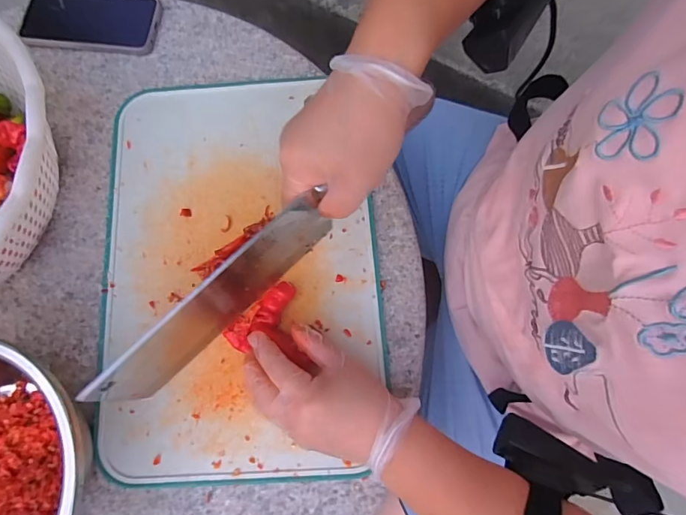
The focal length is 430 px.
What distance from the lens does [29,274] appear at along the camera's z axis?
0.410 metres

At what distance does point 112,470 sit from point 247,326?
17.5 cm

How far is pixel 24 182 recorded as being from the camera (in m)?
0.326

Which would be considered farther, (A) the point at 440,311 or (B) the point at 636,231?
(A) the point at 440,311

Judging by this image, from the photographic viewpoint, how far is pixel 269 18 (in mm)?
1065

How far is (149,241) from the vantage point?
422 millimetres

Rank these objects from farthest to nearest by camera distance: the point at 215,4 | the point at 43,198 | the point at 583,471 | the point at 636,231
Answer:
the point at 215,4 > the point at 43,198 > the point at 583,471 > the point at 636,231

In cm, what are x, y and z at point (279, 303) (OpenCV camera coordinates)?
(-6.0, 4.2, 39.0)

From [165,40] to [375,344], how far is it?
0.425 m

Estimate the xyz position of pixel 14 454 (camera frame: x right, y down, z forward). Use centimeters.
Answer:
(-26.9, 16.1, 32.5)

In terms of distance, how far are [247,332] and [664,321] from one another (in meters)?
0.293

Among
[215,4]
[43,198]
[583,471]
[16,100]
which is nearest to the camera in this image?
[583,471]

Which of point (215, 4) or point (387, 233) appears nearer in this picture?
point (387, 233)

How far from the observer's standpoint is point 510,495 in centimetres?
30.7

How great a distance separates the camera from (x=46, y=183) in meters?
0.374

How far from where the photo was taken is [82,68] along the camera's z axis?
47.6 centimetres

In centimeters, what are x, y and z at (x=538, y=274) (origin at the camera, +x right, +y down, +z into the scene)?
(12.4, 1.1, 28.9)

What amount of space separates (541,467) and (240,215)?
33.4 cm

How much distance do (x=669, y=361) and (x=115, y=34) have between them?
0.590 m

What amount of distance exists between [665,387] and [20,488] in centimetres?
43.0

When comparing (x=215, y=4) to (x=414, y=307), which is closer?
(x=414, y=307)

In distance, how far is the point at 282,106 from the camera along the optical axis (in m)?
0.470

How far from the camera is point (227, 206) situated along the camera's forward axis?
1.427ft
